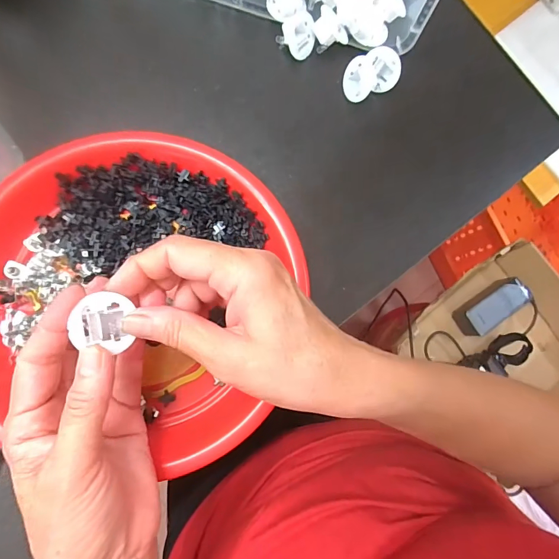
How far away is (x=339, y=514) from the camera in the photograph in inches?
10.65

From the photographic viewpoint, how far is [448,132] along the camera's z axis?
330 millimetres

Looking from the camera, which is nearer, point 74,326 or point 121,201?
point 74,326

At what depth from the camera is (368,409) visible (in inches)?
7.79

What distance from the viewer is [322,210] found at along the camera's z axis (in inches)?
12.14

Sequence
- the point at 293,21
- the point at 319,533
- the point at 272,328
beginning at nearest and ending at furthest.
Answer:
1. the point at 272,328
2. the point at 319,533
3. the point at 293,21

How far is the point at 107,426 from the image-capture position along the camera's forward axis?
0.215 m

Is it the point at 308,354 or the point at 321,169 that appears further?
the point at 321,169

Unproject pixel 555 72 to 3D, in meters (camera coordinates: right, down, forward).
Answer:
(0.465, -0.348, 0.641)

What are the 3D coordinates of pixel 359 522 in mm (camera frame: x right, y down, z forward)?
(55, 169, 265)

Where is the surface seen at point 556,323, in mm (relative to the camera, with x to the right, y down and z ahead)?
(537, 84, 740)

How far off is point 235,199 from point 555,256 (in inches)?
51.07

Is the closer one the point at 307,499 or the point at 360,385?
the point at 360,385

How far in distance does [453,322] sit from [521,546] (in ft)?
1.858

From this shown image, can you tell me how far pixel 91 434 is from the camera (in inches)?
7.17

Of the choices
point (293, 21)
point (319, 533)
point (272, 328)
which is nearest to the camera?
point (272, 328)

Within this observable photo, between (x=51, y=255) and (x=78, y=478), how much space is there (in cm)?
16.3

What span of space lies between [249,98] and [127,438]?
0.273 meters

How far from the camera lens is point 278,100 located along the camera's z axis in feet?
1.067

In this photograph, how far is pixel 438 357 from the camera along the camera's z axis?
725mm

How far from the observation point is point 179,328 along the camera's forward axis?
0.630ft

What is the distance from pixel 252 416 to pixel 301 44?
0.981 ft

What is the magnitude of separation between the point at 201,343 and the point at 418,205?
225mm
